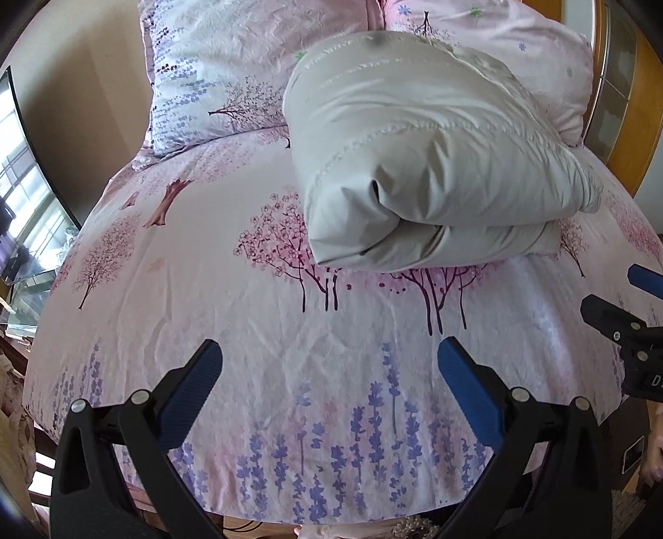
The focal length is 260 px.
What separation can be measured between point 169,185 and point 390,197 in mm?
352

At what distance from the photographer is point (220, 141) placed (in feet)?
1.259

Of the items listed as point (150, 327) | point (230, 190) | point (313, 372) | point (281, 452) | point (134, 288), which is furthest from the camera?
point (230, 190)

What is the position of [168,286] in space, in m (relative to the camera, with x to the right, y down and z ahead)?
(-0.152, 0.016, 0.207)

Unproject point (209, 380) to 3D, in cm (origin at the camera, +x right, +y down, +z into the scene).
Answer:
(-5.1, 4.7, 9.4)

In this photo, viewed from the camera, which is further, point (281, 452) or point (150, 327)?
point (150, 327)

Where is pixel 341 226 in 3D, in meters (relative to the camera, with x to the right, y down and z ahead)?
(0.005, -0.020, 0.123)

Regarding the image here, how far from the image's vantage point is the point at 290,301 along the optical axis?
0.193m

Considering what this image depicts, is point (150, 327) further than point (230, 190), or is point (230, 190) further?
point (230, 190)

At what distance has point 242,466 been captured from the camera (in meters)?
0.120

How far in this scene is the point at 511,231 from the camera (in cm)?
15.9

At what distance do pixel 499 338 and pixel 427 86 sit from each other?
17.9cm

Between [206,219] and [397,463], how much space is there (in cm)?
28.4

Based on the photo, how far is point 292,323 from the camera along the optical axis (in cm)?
18.2

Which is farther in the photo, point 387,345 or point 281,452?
point 387,345

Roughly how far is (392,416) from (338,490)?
0.058 m

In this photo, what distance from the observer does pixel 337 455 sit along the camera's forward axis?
12.5 cm

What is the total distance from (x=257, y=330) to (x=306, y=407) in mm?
66

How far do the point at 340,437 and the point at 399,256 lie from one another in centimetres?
11.5

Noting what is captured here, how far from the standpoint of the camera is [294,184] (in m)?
0.284

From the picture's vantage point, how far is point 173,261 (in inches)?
8.85

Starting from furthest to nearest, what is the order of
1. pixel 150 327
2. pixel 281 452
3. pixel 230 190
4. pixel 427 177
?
pixel 230 190, pixel 150 327, pixel 281 452, pixel 427 177

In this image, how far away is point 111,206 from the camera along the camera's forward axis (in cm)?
31.6
